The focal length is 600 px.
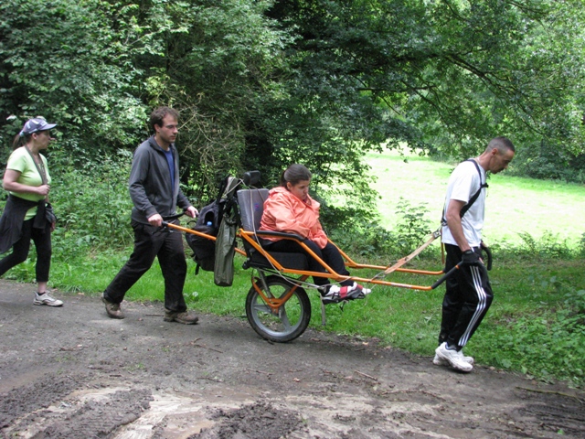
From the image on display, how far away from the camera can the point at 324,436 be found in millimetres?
3668

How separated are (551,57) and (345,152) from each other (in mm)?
4897

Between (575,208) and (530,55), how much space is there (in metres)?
15.1

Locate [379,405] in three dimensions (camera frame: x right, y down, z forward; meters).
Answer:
(0.62, 1.32, 4.27)

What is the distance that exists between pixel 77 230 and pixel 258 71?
15.3ft

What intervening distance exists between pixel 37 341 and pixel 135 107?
6.36 m

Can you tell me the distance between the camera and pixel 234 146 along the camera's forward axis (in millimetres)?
11594

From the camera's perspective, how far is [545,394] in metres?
4.75

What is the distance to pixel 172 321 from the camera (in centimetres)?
643

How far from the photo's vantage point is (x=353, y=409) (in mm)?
4164

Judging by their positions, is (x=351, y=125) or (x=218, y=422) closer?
(x=218, y=422)

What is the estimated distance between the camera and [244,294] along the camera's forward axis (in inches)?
296

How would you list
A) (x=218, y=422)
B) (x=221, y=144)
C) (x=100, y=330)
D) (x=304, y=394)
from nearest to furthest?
(x=218, y=422)
(x=304, y=394)
(x=100, y=330)
(x=221, y=144)

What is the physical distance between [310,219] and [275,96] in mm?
6574

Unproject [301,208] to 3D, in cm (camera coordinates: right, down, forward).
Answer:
(8, -10, 561)

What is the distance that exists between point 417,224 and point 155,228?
8.36 m

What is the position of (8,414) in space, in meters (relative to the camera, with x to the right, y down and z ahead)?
(-1.79, 1.23, 3.80)

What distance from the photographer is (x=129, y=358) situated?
5.20 m

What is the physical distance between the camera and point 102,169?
1109 centimetres

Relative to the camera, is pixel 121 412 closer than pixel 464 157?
Yes

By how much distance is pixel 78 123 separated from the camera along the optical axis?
37.0 feet

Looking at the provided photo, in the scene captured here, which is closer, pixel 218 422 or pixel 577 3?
pixel 218 422

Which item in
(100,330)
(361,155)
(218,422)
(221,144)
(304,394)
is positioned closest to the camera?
(218,422)
